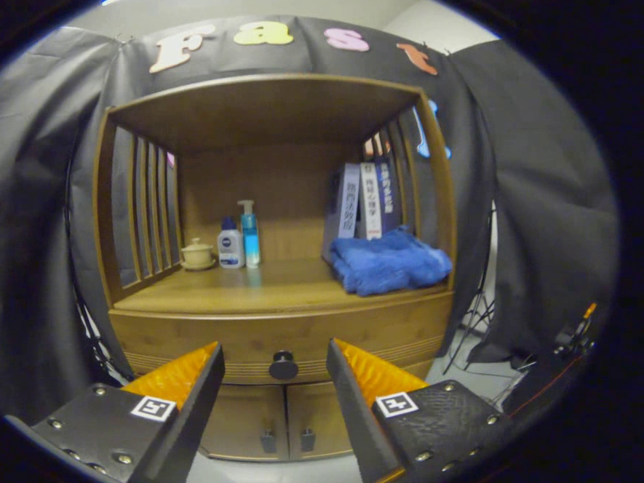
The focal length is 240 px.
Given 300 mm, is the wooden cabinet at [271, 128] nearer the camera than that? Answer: nope
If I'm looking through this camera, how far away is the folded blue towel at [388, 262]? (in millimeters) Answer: I'd say 330 mm.
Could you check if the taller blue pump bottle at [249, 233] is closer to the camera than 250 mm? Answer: nope
